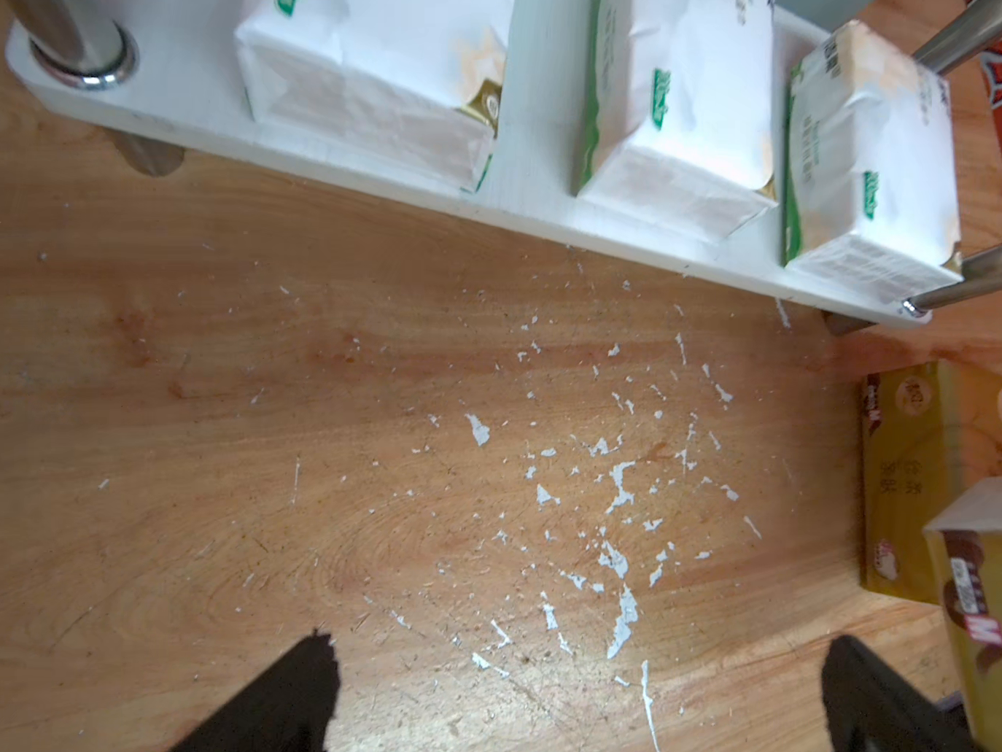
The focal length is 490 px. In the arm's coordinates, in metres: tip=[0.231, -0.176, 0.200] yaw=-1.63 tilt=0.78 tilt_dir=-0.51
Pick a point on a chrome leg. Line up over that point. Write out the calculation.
Chrome leg: pixel (85, 49)
Spot straight below the gripper: (433, 556)
Gap right in the image ≈ -0.140 m
Gap up in the image ≈ 0.173 m
Image right, in the arm's axes = (cos(yaw), sin(yaw)) = (cos(-1.63), sin(-1.63)) = (-0.059, -0.998)
Image up, in the arm's axes = (-sin(yaw), cos(yaw)) = (0.998, -0.059)
Move = gap right × image right + gap up × image up = -0.140 × (-0.059, -0.998) + 0.173 × (0.998, -0.059) = (0.181, 0.130) m
Target = tip + move = (0.231, -0.176) + (0.181, 0.130) = (0.412, -0.046) m
Length of the move = √(0.181² + 0.130²) = 0.223 m
Lined up to begin with (within 0.02 m)? 0.223 ≥ 0.02, so no
